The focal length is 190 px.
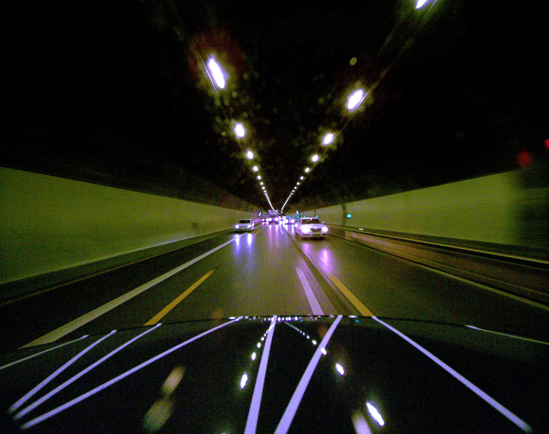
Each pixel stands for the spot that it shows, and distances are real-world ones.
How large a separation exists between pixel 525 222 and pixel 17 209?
668 inches

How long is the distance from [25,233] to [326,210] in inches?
1389

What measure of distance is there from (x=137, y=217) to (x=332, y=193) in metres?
24.2

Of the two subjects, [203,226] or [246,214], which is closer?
[203,226]

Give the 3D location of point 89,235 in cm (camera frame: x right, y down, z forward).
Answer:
(-712, 64, 736)

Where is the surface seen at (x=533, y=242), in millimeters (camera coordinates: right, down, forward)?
(9480, 846, 7088)

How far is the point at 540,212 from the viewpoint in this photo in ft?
23.0

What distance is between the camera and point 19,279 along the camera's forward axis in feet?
17.0

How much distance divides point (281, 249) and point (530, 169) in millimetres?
10052

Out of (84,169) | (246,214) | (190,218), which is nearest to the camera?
(84,169)

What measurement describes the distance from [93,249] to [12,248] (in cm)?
226

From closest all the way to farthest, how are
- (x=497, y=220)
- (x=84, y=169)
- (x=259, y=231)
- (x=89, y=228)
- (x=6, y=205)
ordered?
(x=6, y=205) → (x=84, y=169) → (x=89, y=228) → (x=497, y=220) → (x=259, y=231)

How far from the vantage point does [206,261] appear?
7.72 metres

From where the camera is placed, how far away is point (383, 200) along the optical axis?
1698 cm

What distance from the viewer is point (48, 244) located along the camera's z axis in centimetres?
605

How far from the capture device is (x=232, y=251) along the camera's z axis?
9.72 metres

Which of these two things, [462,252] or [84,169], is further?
[462,252]

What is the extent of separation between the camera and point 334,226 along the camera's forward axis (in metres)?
26.9

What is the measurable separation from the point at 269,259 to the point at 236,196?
2181 centimetres

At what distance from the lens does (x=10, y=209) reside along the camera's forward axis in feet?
17.1

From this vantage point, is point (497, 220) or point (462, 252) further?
point (497, 220)

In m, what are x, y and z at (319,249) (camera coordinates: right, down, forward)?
(2.13, 1.48, 9.24)

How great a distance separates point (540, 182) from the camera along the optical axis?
6.95m
